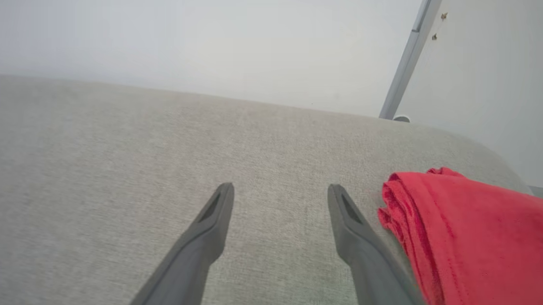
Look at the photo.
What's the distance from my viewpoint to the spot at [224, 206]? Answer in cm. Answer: 9.4 cm
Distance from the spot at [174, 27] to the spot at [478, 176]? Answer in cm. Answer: 54.7 cm
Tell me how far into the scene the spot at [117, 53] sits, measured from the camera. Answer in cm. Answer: 51.9 cm
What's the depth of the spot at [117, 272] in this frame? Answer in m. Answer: 0.162 m
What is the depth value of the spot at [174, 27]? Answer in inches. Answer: 18.4 in
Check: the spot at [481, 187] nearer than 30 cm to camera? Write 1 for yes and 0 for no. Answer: 1
